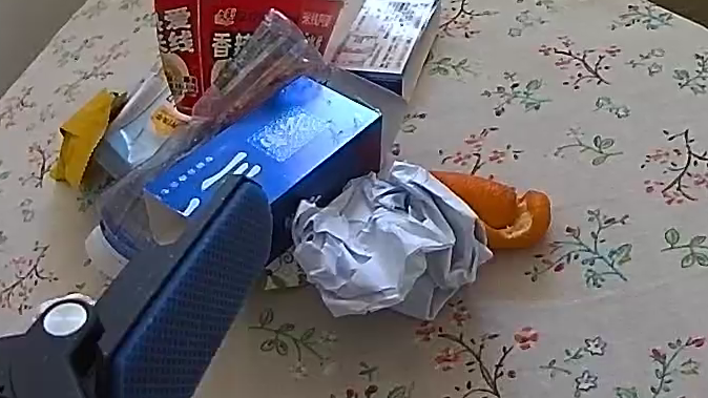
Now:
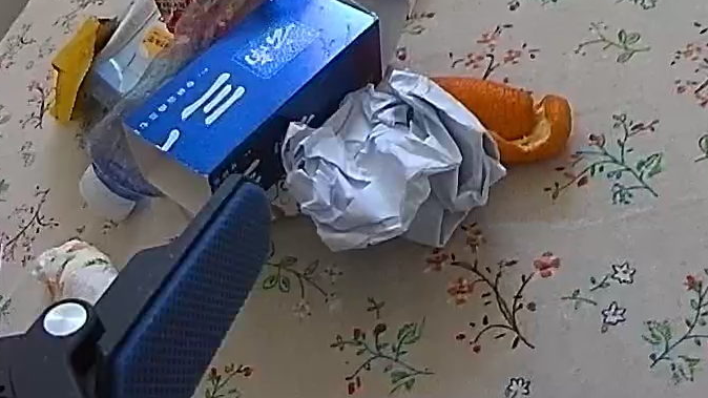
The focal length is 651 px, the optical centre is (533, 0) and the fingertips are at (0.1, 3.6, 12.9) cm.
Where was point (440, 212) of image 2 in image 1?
[431, 289]
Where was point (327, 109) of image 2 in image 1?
[332, 192]
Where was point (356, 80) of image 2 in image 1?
[359, 168]
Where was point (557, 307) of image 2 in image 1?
[535, 374]
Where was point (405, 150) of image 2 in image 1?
[405, 230]
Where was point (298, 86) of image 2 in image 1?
[309, 169]
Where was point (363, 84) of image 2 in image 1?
[365, 172]
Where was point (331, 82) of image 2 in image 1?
[338, 167]
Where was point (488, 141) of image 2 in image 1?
[479, 226]
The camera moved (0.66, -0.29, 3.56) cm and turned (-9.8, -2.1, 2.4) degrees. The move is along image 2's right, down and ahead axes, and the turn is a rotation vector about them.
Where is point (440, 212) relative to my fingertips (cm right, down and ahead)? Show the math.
In image 1: (431, 289)
Lens distortion: too large to triangulate
Depth by eye ≈ 23.7 cm
Right of the camera ≈ -3.6 cm
Down from the camera ≈ 8.1 cm
Offset = (right, down, depth) - fingertips = (-3.6, 8.1, 23.7) - (0.1, 3.6, 12.9) = (-3.7, 4.5, 10.8) cm
If I closed now, would that point be between the fingertips? no
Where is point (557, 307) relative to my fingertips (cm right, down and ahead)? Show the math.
In image 1: (535, 374)
Lens distortion: too large to triangulate
Depth by eye ≈ 22.6 cm
Right of the camera ≈ 0.9 cm
Down from the camera ≈ 11.6 cm
Offset = (right, down, depth) - fingertips = (0.9, 11.6, 22.6) - (0.1, 3.6, 12.9) = (0.8, 8.0, 9.7) cm
If I closed now, would that point be between the fingertips? no
